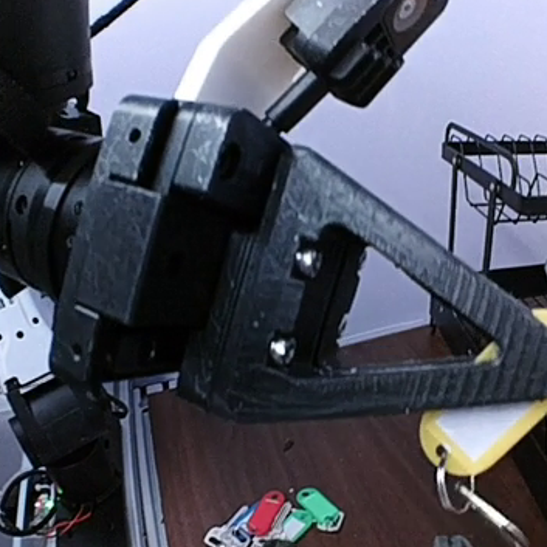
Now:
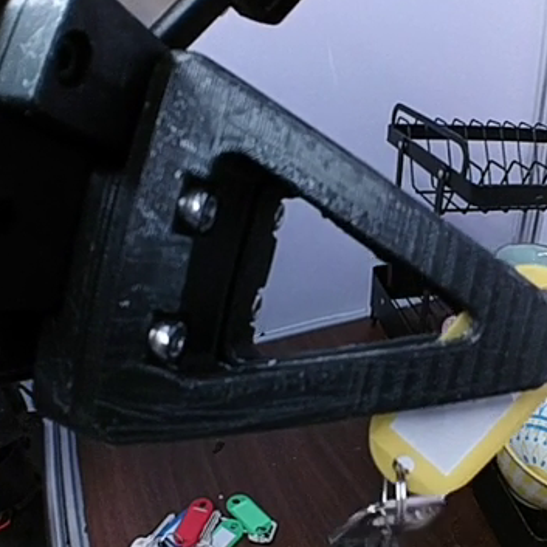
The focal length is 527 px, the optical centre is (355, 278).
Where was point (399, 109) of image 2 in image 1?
[451, 127]
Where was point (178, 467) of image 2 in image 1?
[251, 464]
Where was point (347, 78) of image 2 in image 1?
[402, 99]
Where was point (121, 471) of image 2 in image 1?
[196, 468]
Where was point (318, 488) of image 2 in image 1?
[382, 482]
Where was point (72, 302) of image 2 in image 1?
moved
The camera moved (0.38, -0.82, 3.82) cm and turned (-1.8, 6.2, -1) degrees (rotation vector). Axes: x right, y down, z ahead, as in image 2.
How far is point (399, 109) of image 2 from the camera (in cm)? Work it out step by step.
Same point in image 1: (451, 127)
Lens distortion: too large to triangulate
Estimated depth ≈ 50.7 cm
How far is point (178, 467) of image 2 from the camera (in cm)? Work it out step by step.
Same point in image 1: (251, 464)
Lens distortion: too large to triangulate
Estimated depth ≈ 44.3 cm
